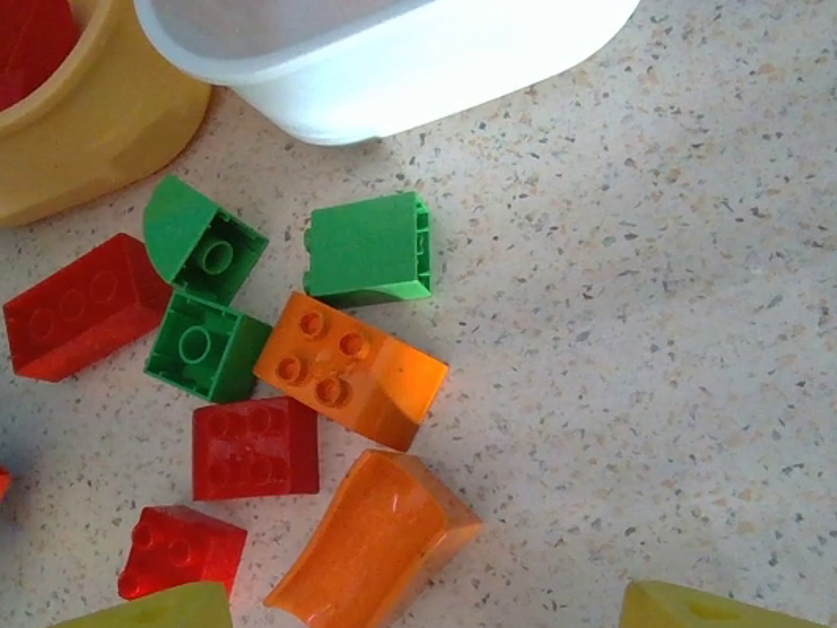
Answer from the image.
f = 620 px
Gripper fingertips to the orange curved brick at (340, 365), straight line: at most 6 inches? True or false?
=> true
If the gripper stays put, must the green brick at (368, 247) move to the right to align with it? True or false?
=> true
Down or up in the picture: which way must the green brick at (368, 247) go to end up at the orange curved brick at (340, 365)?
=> down
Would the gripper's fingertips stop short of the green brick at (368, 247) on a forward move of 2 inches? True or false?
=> true
